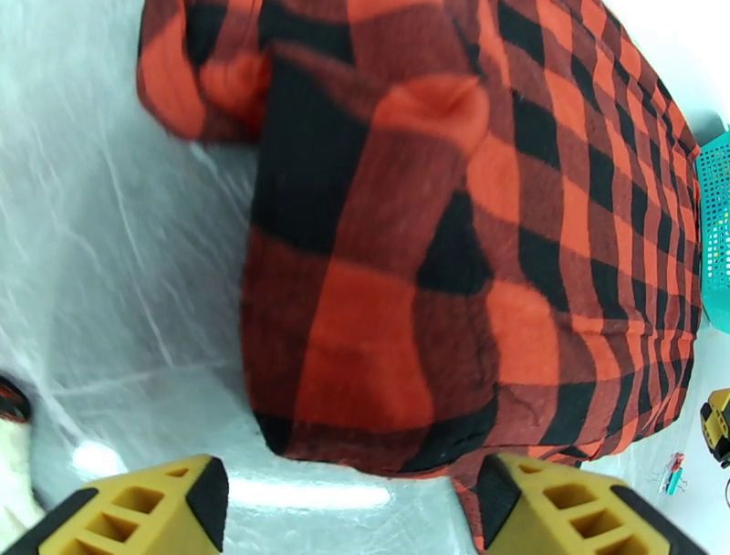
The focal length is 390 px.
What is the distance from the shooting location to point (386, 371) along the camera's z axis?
0.334 ft

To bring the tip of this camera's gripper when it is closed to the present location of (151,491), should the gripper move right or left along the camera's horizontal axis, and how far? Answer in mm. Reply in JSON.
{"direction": "left", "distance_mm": 48}

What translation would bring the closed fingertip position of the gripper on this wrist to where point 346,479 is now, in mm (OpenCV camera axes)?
(-6, 28, 48)

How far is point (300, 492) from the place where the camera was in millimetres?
130

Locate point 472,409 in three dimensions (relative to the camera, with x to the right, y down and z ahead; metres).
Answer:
(0.035, 0.037, 0.106)

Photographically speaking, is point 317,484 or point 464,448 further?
point 317,484

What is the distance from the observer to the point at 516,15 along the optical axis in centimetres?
17.2

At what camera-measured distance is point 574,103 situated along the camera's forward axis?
0.645ft

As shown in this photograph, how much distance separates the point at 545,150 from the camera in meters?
0.176

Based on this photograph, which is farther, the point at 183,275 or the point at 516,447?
the point at 516,447

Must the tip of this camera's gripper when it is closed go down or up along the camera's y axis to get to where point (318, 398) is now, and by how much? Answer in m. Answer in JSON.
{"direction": "up", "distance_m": 0.017}

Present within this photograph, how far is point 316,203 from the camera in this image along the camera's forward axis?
0.320ft

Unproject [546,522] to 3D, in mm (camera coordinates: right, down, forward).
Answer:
(36, 45, 55)

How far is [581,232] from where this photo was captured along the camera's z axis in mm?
191

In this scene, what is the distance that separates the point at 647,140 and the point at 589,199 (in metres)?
0.194

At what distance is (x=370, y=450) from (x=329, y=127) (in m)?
0.090

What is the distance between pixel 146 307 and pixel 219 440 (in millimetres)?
51

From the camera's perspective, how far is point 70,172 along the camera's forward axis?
0.095 meters

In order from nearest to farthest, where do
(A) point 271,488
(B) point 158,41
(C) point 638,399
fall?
(B) point 158,41, (A) point 271,488, (C) point 638,399

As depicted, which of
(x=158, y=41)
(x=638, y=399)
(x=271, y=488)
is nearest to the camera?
(x=158, y=41)

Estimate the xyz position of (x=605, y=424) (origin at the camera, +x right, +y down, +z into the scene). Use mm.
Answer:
(143, 79, 171)

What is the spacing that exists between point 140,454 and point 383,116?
131 mm

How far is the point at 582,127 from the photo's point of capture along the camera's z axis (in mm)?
199

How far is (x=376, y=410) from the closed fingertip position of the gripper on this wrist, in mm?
19

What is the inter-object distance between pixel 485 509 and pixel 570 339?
0.361 feet

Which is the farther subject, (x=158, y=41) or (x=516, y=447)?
(x=516, y=447)

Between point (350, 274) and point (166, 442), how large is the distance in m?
0.084
